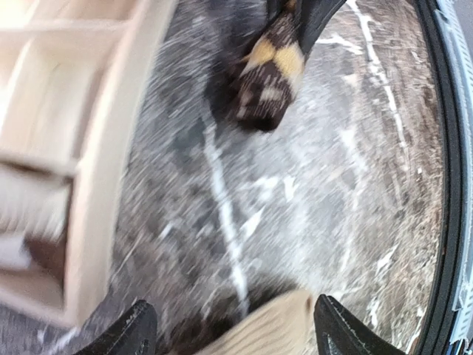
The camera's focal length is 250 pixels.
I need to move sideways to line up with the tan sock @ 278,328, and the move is 3 cm to the right.
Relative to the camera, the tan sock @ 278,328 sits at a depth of 14 cm.
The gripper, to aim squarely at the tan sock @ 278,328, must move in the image down.
